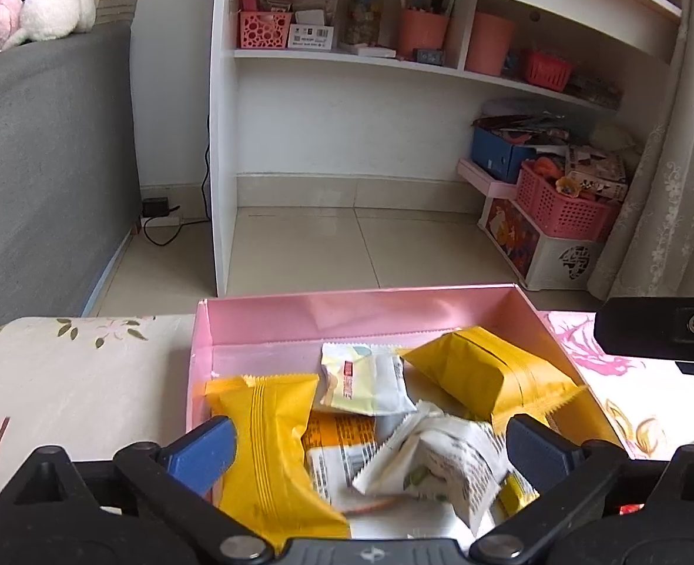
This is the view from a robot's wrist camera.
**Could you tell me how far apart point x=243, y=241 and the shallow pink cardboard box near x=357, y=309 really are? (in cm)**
Around 76.9 cm, point to point.

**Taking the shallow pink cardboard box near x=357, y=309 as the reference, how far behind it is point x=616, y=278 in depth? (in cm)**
Around 50.2 cm deeper.

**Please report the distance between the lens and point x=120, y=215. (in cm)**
Somewhere near 86.7 cm.

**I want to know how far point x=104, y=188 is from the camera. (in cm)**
The camera is 76.4 cm from point x=104, y=188.

